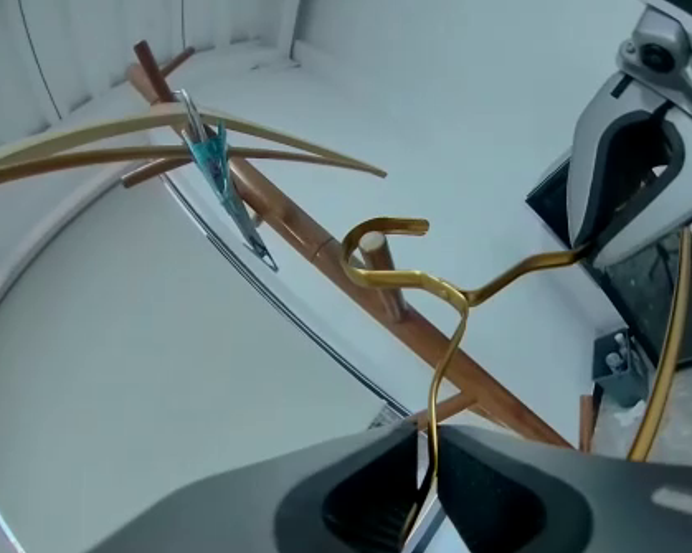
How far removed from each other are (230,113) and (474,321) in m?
1.483

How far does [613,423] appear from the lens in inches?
23.05

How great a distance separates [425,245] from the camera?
987 millimetres

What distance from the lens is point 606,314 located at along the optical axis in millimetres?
832

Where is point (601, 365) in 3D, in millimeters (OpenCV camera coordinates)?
(1166, 407, 717)

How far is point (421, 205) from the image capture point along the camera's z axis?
108.4 centimetres

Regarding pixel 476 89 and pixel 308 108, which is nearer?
pixel 476 89

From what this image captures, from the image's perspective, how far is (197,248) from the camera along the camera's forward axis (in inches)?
40.90

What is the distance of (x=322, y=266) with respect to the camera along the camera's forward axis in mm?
227

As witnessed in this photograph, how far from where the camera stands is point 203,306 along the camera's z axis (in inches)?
37.20

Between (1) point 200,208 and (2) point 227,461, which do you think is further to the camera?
(1) point 200,208

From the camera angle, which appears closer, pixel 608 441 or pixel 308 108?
pixel 608 441

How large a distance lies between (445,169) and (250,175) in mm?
1261

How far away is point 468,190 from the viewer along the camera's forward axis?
1.201 meters

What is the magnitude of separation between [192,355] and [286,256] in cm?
50.0

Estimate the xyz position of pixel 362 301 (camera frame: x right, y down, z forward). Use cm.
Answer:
(1.4, 2.2, 21.9)

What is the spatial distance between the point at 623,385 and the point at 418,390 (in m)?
0.950

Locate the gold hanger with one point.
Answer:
(435,411)
